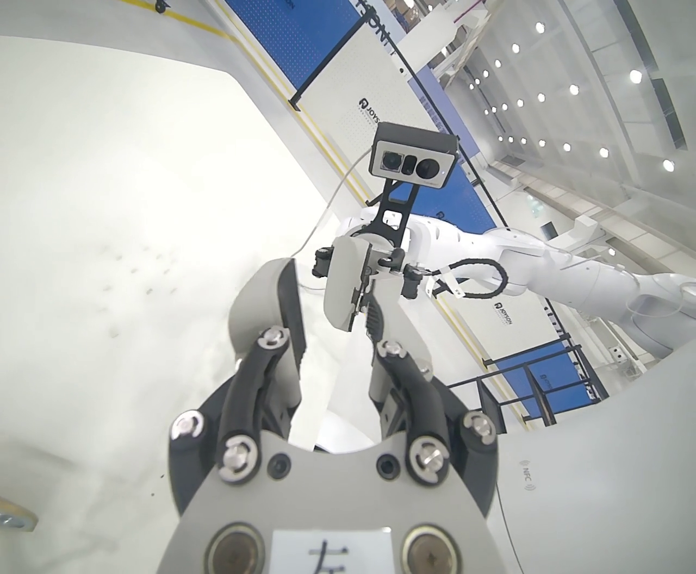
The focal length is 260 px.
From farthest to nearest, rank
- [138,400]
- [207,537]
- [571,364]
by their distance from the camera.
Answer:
[571,364]
[138,400]
[207,537]

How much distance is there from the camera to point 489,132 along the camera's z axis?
6088mm

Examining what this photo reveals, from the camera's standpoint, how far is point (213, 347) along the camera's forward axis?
0.925 feet

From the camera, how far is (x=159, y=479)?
0.198m

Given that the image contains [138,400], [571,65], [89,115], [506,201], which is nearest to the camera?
[138,400]

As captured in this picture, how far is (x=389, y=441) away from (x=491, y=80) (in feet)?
26.275

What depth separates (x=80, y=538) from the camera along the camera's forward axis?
0.147 metres

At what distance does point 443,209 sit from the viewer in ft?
8.900

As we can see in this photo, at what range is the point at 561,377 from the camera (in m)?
2.956

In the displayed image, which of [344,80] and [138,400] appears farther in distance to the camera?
[344,80]

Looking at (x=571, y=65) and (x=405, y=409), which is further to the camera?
(x=571, y=65)

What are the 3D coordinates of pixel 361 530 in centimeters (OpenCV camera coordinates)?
(0.5, 4.9, 5.0)

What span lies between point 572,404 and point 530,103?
6.085 m

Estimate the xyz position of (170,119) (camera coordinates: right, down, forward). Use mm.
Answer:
(-249, -247, 370)

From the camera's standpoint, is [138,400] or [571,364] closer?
[138,400]

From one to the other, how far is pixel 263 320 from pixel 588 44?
6291 mm

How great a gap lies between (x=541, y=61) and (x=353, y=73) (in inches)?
188.18

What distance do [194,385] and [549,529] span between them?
0.429 metres

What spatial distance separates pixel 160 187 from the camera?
311 millimetres

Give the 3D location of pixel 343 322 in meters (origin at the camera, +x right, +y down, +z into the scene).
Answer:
(0.004, 0.022, 0.162)

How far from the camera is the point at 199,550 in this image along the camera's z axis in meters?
0.047

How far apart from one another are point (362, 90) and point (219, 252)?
2.700 meters

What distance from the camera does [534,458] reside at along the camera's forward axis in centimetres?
33.1
